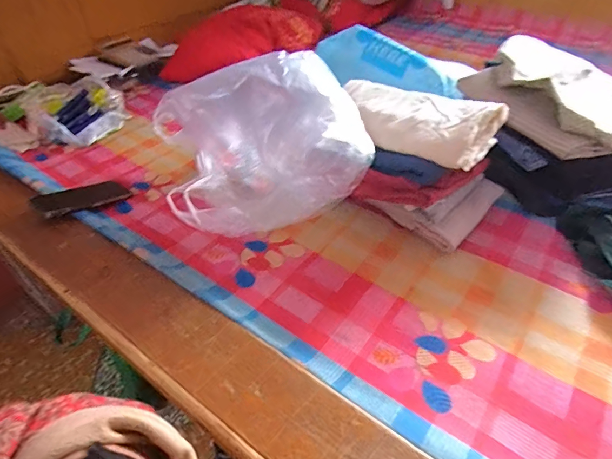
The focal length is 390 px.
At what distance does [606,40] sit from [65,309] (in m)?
2.273

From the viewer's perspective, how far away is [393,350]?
1.762ft

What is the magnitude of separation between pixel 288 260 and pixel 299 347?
0.167m

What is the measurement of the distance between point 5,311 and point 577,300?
1.645 meters

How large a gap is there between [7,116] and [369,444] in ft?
3.511

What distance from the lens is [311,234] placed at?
715mm

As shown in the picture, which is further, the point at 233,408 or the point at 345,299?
the point at 345,299

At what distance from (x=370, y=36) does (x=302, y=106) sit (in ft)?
1.454

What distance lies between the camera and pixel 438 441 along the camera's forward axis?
0.436 meters

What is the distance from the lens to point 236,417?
0.449 metres

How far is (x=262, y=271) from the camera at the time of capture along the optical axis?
64.3cm

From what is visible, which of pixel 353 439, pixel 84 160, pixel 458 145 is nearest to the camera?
pixel 353 439

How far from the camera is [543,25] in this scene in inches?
59.90

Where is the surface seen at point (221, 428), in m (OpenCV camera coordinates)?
(-0.097, 0.229, 0.443)

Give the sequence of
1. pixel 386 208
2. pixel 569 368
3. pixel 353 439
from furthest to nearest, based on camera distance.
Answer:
pixel 386 208, pixel 569 368, pixel 353 439

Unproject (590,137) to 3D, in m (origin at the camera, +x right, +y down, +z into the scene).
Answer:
(0.493, -0.159, 0.670)

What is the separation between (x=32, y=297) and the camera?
1359mm

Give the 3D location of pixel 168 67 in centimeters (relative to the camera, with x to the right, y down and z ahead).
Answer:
(-42.1, -49.7, 118.4)

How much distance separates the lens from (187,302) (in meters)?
0.576

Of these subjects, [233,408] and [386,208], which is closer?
[233,408]

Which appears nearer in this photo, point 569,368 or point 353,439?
point 353,439

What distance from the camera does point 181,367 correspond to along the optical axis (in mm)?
501

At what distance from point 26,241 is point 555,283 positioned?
0.893 metres
